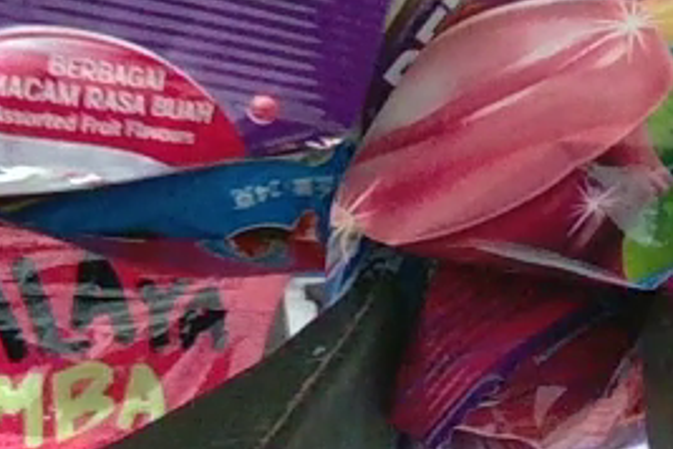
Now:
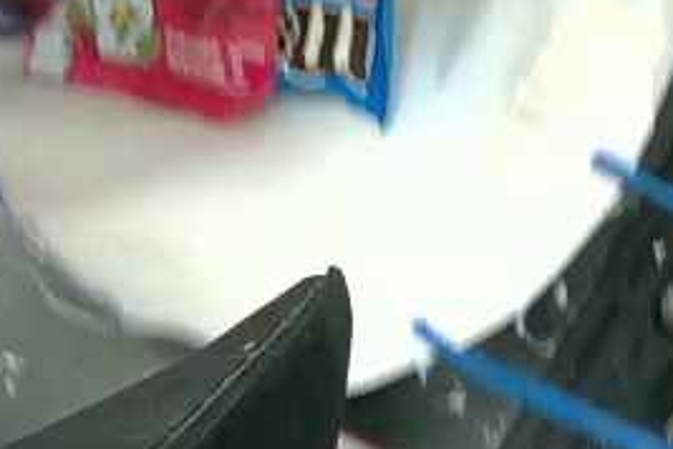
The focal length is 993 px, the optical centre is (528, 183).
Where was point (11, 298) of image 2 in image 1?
out of view
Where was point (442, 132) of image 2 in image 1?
out of view
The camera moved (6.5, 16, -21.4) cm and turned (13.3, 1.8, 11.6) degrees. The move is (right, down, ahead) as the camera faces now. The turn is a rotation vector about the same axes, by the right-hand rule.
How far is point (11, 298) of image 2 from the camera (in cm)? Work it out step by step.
Same point in image 1: out of view, so can't triangulate
Depth ≈ 34.6 cm
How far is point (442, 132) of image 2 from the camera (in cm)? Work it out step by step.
Same point in image 1: out of view, so can't triangulate
Depth ≈ 31.8 cm
